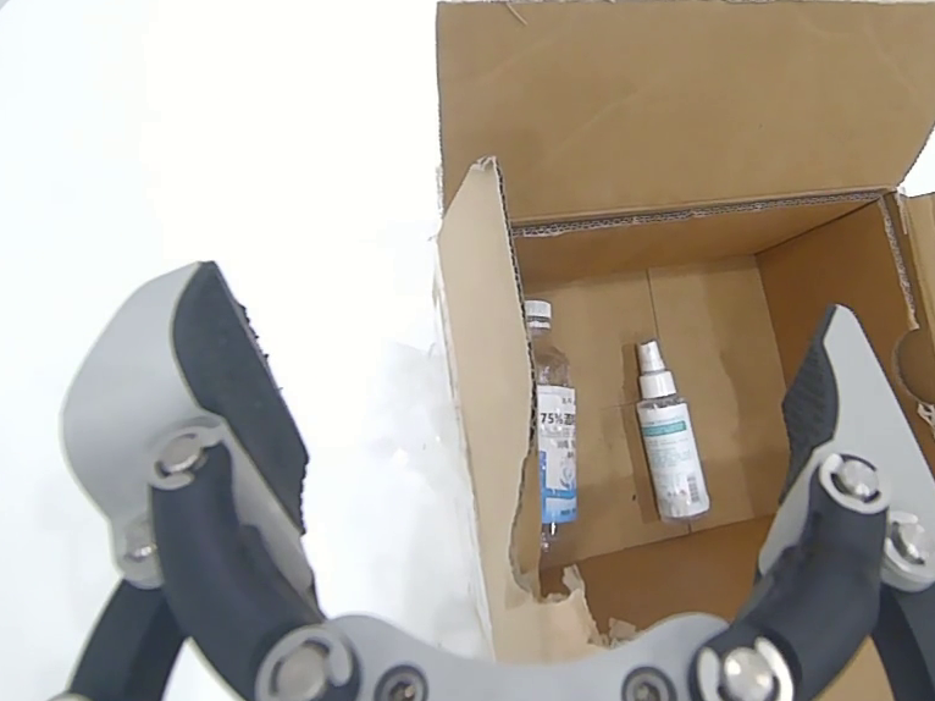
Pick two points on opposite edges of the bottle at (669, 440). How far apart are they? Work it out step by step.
Real size ≈ 13.8 cm
Opposite edges: (646, 342), (688, 519)
Size in pixels = √((688 − 646)² + (519 − 342)²) = 182 px
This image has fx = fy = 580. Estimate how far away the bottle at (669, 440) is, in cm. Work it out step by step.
Depth = focal length × real size / size in pixels = 580 × 13.8 / 182 = 44.0 cm
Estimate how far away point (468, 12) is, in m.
0.237
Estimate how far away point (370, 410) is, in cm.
44.5
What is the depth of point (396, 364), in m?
0.455
